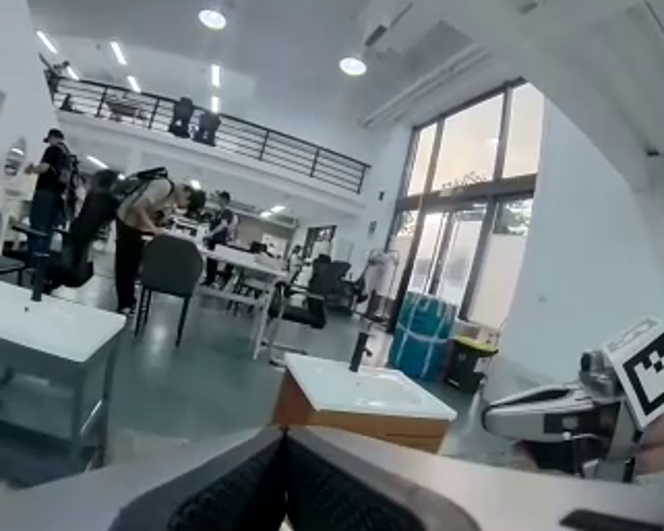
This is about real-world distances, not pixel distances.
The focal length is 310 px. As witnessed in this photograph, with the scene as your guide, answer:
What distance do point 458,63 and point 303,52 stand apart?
2801 mm

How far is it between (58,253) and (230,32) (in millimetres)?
5477

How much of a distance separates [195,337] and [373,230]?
4.876 m

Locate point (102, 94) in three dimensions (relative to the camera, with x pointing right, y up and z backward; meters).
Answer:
(-4.441, 3.536, -4.801)

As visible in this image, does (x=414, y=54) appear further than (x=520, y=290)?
Yes

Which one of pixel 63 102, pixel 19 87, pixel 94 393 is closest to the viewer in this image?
pixel 94 393

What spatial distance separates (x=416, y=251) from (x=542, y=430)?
18.265ft

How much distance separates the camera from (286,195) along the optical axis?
6.524 meters

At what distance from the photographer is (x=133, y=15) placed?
163.28 inches

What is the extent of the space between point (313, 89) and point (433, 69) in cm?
244.7

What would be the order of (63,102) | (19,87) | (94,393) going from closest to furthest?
(94,393) → (19,87) → (63,102)

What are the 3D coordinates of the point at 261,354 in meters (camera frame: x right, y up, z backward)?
(-0.580, -0.751, -2.507)

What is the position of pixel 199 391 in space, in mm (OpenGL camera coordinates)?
(-722, -706, -1553)

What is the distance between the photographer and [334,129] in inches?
268.58

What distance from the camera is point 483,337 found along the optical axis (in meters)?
3.900

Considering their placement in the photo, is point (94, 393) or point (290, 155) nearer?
point (94, 393)

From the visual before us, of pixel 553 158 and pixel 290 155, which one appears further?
pixel 290 155

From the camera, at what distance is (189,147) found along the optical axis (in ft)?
18.141

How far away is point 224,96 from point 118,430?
675.2 centimetres

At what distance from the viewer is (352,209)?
6734 mm

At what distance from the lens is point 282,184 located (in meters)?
6.321

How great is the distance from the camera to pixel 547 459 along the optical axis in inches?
10.11

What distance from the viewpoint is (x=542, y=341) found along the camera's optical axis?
289.0 cm
